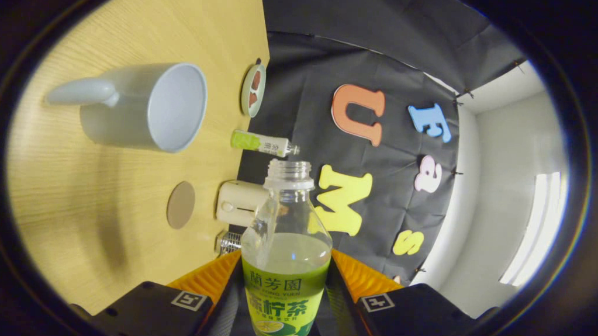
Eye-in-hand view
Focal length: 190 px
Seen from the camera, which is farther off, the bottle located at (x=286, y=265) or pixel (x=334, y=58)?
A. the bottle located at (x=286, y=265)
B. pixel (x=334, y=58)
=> B. pixel (x=334, y=58)
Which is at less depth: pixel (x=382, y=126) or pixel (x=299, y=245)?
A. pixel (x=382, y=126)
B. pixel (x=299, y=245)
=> B. pixel (x=299, y=245)
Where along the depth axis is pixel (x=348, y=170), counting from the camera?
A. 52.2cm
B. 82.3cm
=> B. 82.3cm
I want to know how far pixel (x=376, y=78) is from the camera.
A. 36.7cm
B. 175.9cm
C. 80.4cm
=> C. 80.4cm
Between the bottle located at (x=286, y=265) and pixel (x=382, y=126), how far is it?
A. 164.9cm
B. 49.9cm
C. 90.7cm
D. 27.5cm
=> C. 90.7cm
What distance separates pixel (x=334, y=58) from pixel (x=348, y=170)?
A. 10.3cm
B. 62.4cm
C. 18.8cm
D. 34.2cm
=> B. 62.4cm
